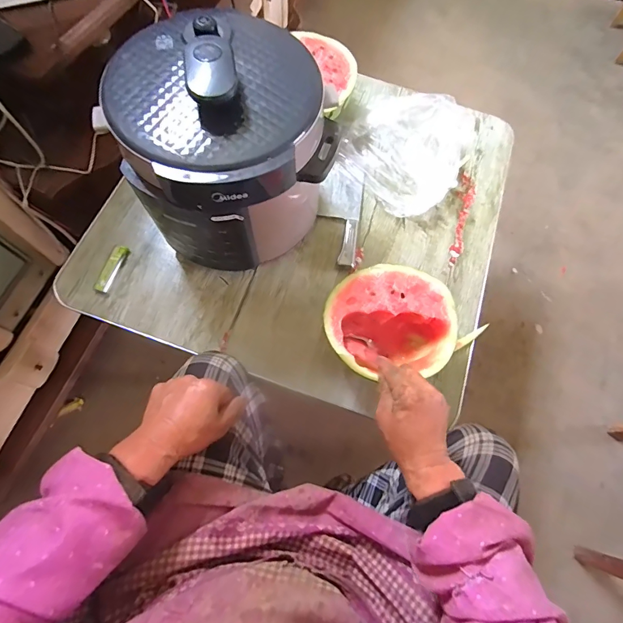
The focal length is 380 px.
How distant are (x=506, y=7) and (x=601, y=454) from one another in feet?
5.986

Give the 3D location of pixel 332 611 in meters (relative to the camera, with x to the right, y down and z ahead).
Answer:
(0.018, 0.251, 0.333)

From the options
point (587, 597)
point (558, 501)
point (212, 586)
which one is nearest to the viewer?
point (212, 586)

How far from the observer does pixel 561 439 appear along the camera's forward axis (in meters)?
1.024

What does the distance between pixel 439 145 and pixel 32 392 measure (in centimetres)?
96.7

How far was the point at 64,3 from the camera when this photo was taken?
597 mm

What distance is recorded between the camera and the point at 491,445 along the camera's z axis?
0.487m

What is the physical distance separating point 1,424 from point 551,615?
0.948 meters

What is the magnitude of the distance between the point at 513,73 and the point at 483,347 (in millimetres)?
1131

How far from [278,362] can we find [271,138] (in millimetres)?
325

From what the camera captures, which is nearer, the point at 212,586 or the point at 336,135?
the point at 212,586

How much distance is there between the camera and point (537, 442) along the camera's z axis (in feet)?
3.404

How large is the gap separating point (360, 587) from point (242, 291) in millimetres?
427

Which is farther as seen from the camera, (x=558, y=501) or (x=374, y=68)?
(x=374, y=68)

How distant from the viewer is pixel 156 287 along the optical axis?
0.632 meters

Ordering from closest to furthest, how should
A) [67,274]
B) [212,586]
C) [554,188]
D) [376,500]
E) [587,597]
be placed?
1. [212,586]
2. [376,500]
3. [67,274]
4. [587,597]
5. [554,188]

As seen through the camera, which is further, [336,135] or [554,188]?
[554,188]

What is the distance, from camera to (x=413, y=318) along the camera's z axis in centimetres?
55.6

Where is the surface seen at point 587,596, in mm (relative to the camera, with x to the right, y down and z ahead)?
(619, 637, 869)

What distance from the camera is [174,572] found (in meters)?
0.401

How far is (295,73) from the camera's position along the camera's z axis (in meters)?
0.461

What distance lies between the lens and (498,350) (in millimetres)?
1079

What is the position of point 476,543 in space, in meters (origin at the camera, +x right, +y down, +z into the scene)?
(0.137, 0.191, 0.322)
